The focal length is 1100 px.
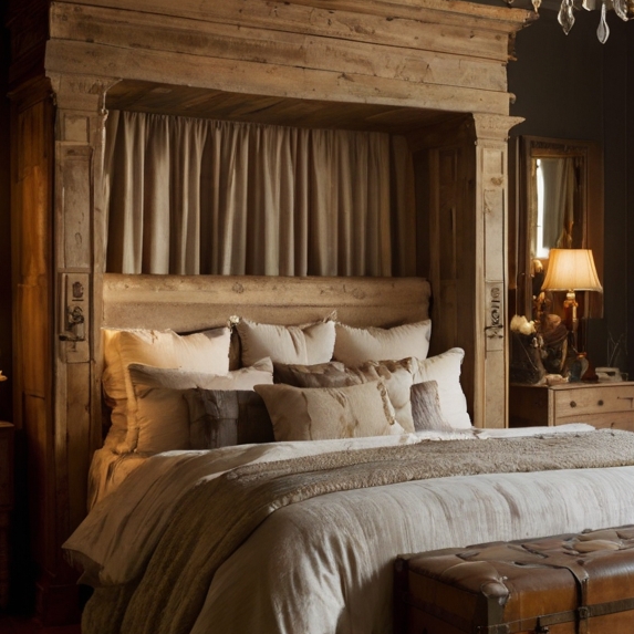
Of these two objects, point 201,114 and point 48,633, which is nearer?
point 48,633

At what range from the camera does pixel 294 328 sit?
5391 millimetres

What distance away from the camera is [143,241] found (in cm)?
543

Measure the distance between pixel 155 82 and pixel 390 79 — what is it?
116cm

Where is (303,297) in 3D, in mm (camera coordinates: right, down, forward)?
(-64, -99, 5568)

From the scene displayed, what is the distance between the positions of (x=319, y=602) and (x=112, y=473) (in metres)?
1.60

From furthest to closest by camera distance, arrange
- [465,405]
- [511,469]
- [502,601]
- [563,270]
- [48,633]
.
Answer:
[563,270] > [465,405] > [48,633] > [511,469] > [502,601]

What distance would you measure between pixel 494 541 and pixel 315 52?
104 inches

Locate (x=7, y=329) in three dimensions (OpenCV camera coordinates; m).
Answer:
(-1.39, 0.06, 5.12)

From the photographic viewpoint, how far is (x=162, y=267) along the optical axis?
5.40 m

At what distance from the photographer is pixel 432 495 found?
3.35 metres

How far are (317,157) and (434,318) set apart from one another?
1.05m

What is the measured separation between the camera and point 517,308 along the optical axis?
651 cm

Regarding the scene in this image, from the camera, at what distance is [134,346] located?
188 inches

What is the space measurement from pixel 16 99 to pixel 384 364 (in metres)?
2.02

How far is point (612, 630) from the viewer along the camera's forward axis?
3.01 meters

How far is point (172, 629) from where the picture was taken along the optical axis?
3223 mm

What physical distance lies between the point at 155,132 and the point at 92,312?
3.84 feet

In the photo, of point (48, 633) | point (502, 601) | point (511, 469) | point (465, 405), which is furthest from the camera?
point (465, 405)

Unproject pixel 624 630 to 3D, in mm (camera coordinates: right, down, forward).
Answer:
(864, 882, 3028)

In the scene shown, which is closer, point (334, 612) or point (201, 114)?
point (334, 612)

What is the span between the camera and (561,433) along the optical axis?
4468 mm

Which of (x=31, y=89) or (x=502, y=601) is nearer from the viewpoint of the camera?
(x=502, y=601)
